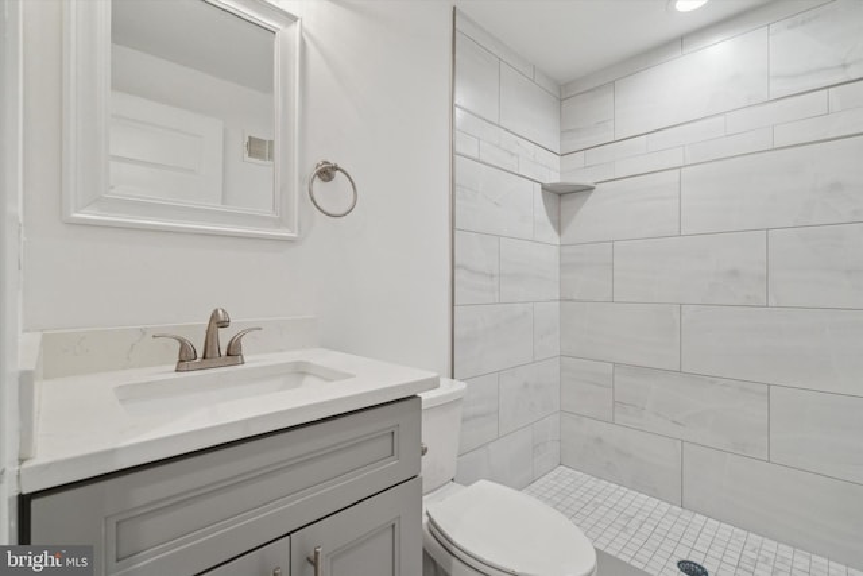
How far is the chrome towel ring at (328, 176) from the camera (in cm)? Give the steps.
Endpoints: (332, 161), (332, 218)
Actual size ≈ 18.5 cm
Size in pixels = 218 − 161 = 57 px
Focal length ≈ 410 px
Depth = focal length × actual size / size in pixels = 410 × 18.5 / 57 = 133.1 cm
